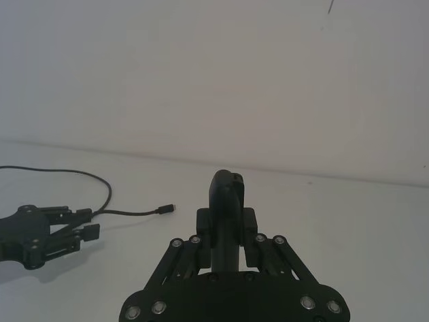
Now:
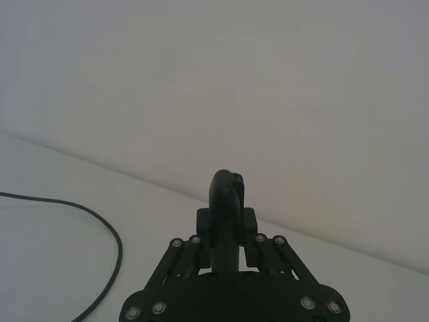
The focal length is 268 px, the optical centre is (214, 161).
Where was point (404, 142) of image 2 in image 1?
[265, 99]
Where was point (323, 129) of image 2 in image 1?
[224, 98]
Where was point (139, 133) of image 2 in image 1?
[110, 119]
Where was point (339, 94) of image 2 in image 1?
[227, 77]
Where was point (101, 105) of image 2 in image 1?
[79, 103]
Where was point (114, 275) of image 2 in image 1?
[112, 196]
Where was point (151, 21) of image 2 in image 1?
[110, 44]
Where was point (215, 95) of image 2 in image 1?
[158, 86]
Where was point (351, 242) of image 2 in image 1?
[254, 166]
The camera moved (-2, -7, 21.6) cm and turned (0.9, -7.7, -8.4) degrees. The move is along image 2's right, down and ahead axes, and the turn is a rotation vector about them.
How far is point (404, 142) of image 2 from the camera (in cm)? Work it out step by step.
Same point in image 1: (265, 99)
Lens distortion: small
Without the rotation = (265, 99) rotated by (-0.9, 7.7, 8.4) degrees = (312, 112)
Disparity in x = 312 - 404 = -92 px
Pixels from centre = 312 - 214 = 98 px
Depth = (focal length * move right - pixels from centre * move ahead) / disparity = (268 * (-2) - 98 * 21.6) / (-92) = (-536 - 2116.8) / (-92) = -2652.8 / (-92) = 28.8 cm
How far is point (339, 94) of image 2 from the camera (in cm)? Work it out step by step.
Same point in image 1: (227, 77)
Lens distortion: small
Without the rotation = (227, 77) rotated by (-0.9, 7.7, 8.4) degrees = (275, 86)
Disparity in x = 275 - 339 = -64 px
Pixels from centre = 275 - 214 = 61 px
Depth = (focal length * move right - pixels from centre * move ahead) / disparity = (268 * (-2) - 61 * 21.6) / (-64) = (-536 - 1317.6) / (-64) = -1853.6 / (-64) = 29.0 cm
